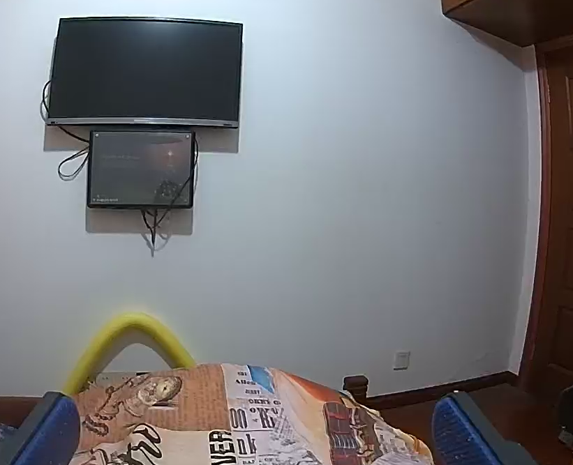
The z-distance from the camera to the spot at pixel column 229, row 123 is 1.60 metres.
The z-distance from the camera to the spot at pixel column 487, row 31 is 2.07 metres.
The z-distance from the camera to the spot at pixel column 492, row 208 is 2.16 metres.
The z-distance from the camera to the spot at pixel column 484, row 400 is 2.10 metres.
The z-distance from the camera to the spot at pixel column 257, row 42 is 1.68 metres.
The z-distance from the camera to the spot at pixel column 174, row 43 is 1.51 metres.
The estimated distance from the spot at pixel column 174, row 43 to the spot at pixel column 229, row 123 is 0.39 metres.
